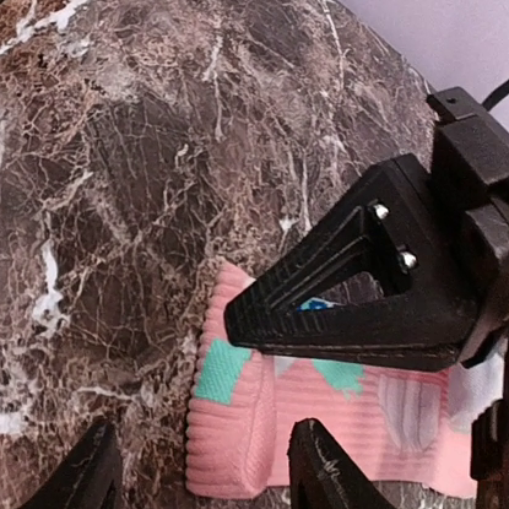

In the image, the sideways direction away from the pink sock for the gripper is left.
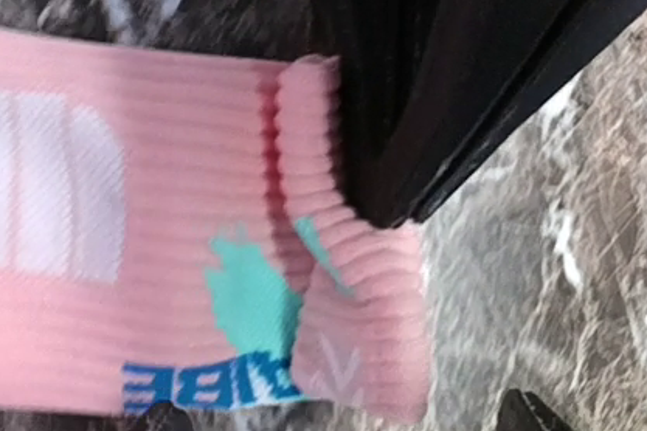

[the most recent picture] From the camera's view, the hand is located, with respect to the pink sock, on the right.
